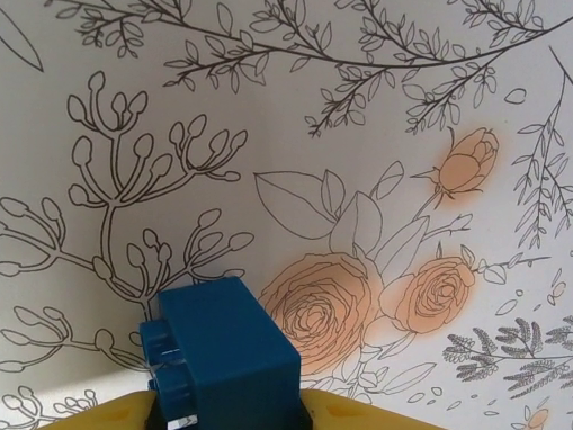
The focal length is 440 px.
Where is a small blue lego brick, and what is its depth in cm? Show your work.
Position in the image: (225, 366)
Endpoints: (160, 404), (299, 371)
Apparent size = √((299 − 160)² + (404 − 371)²) = 143 px
Real size ≈ 2.5 cm
Depth = focal length × real size / apparent size = 440 × 2.5 / 143 = 7.7 cm
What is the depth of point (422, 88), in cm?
10.1
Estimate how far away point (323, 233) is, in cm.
10.7
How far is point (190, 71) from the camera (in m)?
0.082
